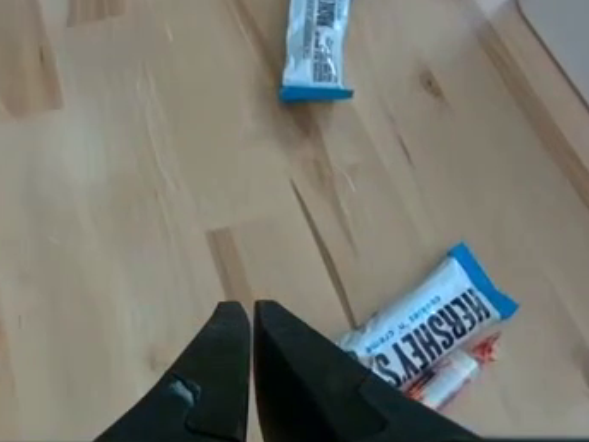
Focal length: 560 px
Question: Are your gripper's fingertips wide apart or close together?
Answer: The fingertips are close together, with hardly any gap between them.

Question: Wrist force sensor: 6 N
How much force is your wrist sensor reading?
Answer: My wrist force sensor is reading 6 N.

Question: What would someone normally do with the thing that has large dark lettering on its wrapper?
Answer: It's a sweet snack, so someone would normally unwrap it and eat it.

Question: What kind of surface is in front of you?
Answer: It's a light wooden surface with visible grain and some darker streaks.

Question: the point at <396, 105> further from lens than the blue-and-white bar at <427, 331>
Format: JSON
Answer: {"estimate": true}

